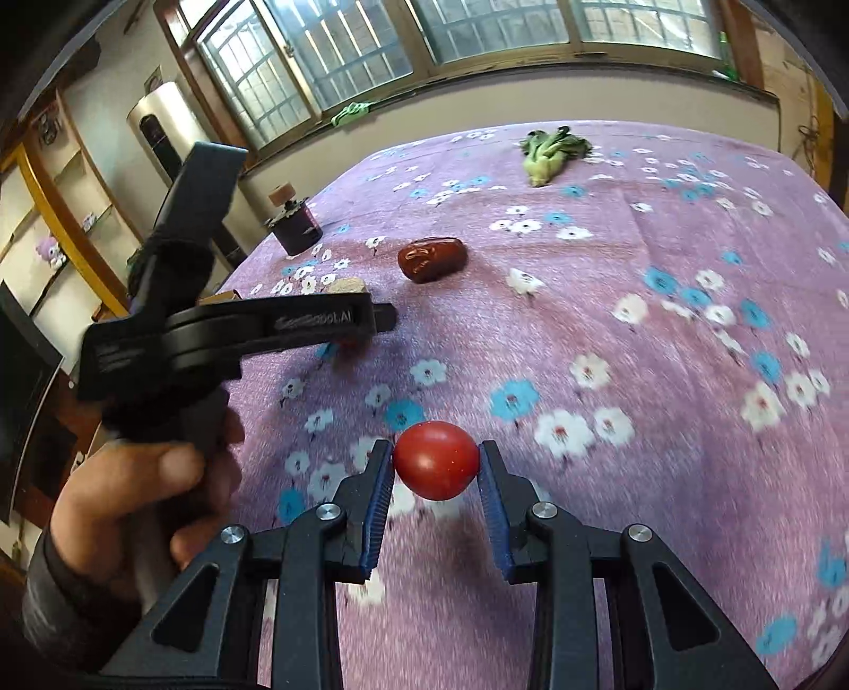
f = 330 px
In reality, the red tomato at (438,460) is 1.1 inches wide.
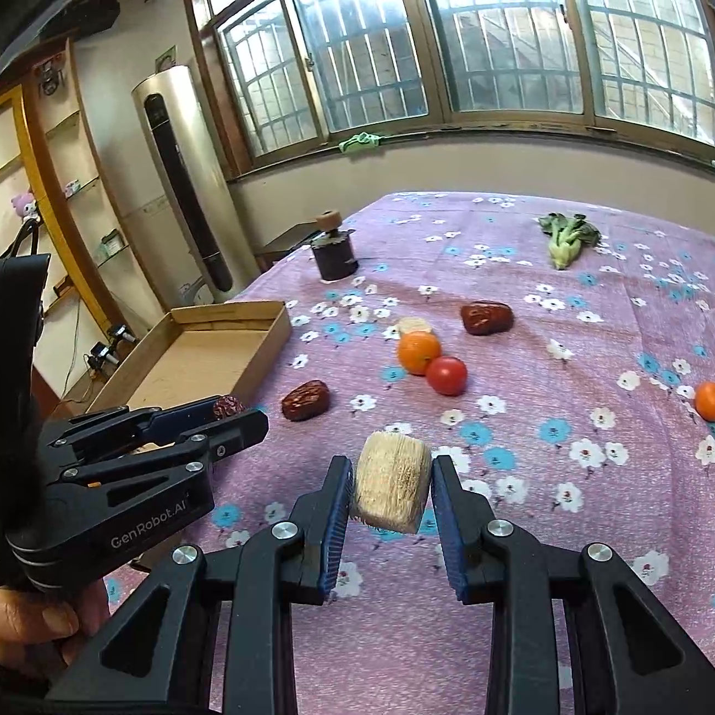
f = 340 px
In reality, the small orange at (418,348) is 1.3 inches wide.
